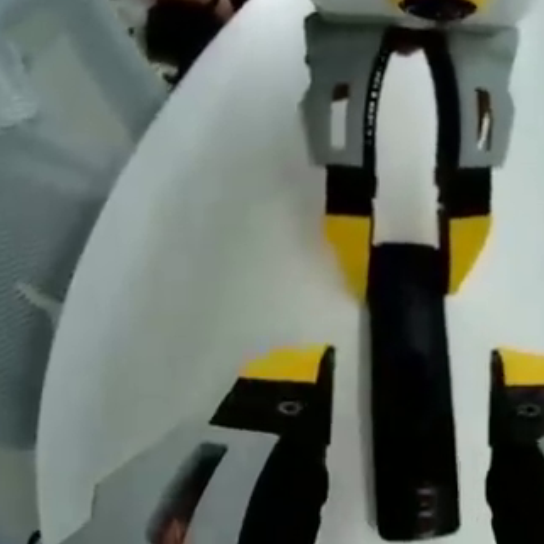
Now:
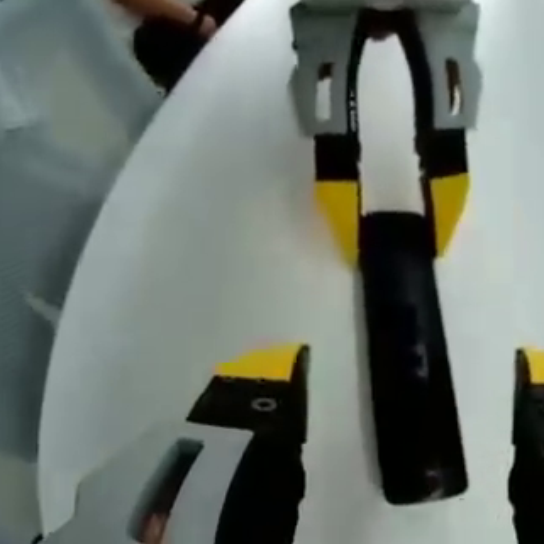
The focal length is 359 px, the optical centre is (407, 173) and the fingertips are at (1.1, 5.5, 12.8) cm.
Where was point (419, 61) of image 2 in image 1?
[447, 87]
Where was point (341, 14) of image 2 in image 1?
[363, 29]
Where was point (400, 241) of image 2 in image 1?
[411, 274]
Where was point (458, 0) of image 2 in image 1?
[498, 26]
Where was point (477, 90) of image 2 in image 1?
[508, 125]
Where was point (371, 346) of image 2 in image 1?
[374, 384]
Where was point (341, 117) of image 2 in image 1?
[356, 148]
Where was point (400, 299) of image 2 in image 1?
[407, 332]
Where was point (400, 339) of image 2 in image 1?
[405, 374]
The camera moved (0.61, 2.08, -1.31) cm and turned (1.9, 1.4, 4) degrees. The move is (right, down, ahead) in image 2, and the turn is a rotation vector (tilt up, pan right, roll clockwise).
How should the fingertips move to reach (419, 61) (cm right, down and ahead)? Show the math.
Same point in image 1: (447, 87)
Lens distortion: small
With the camera's turn undone = (447, 87) rotated by (-1.9, -1.4, -4) degrees = (432, 97)
Parallax in y = 97 - 61 = 36 px
Pixels from centre = 97 - 173 = -76 px
Depth = (focal length × move down - pixels from centre × move ahead) / parallax = (359 × 2.08 - (-76) × (-1.31)) / 36 = (746.72 - 99.56) / 36 = 647.16 / 36 = 18.0 cm
Right of the camera ≈ 0.6 cm
Down from the camera ≈ -5.8 cm
From the fingertips = (right, down, depth) - fingertips = (0.6, -5.8, 18.0) - (1.1, 5.5, 12.8) = (-0.5, -11.3, 5.2) cm
If I closed now, would that point be between the fingertips? no
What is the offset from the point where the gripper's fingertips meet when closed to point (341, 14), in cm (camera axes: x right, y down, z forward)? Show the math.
Same point in image 1: (363, 29)
Lens distortion: too large to triangulate
Depth by eye ≈ 15.5 cm
Right of the camera ≈ -3.1 cm
Down from the camera ≈ -7.5 cm
From the fingertips = (right, down, depth) - fingertips = (-3.1, -7.5, 15.5) - (1.1, 5.5, 12.8) = (-4.2, -13.0, 2.7) cm
If I closed now, would that point be between the fingertips? no
